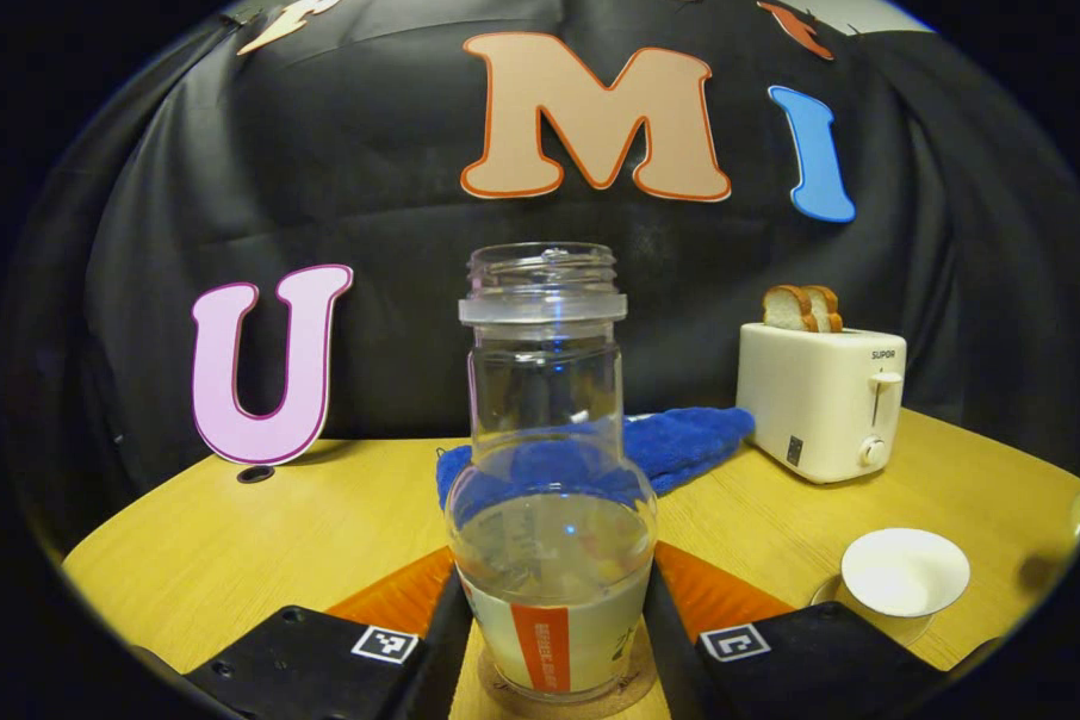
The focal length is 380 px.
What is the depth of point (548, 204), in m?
0.400
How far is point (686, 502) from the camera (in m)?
0.300
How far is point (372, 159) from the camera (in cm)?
35.5
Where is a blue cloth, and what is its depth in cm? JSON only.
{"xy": [684, 440], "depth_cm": 36.1}
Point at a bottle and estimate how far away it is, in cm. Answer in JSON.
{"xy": [552, 496], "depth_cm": 8.6}
